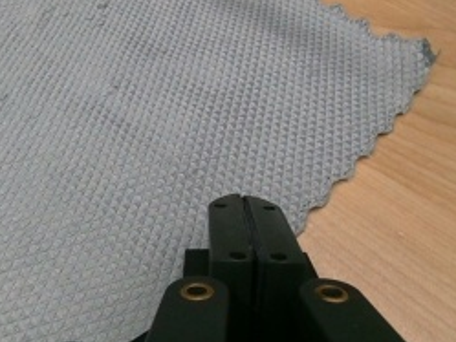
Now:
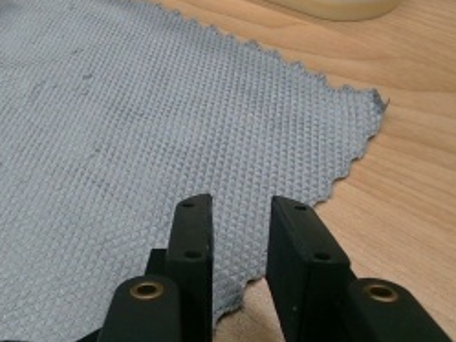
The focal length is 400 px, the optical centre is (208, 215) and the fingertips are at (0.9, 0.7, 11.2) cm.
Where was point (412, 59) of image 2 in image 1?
out of view
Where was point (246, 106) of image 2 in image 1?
[281, 50]
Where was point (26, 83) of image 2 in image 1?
[33, 8]
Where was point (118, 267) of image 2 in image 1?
[141, 216]
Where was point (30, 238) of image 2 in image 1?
[42, 179]
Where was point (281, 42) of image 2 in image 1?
out of view
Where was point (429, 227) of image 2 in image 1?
out of view
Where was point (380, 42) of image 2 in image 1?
[418, 9]
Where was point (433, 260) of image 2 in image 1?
out of view
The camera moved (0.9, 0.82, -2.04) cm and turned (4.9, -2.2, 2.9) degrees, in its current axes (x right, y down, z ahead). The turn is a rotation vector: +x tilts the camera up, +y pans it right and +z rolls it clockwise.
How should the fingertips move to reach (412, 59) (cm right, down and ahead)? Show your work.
Match in image 1: out of view, so can't triangulate
Depth ≈ 18.7 cm
Right of the camera ≈ 9.7 cm
Down from the camera ≈ -7.4 cm
From the fingertips = (right, down, depth) - fingertips = (9.7, -7.4, 18.7) - (0.9, 0.7, 11.2) = (8.8, -8.1, 7.5) cm
Between the fingers? no
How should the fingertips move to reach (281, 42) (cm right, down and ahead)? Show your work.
Match in image 1: out of view, so can't triangulate
Depth ≈ 20.1 cm
Right of the camera = (x - centre x) * depth / focal length = (281 - 208) * 20.1 / 400 = 3.7 cm
Down from the camera = (y - centre y) * depth / focal length = (42 - 215) * 20.1 / 400 = -8.7 cm
From the fingertips = (right, down, depth) - fingertips = (3.7, -8.7, 20.1) - (0.9, 0.7, 11.2) = (2.8, -9.4, 8.9) cm
Between the fingers? no
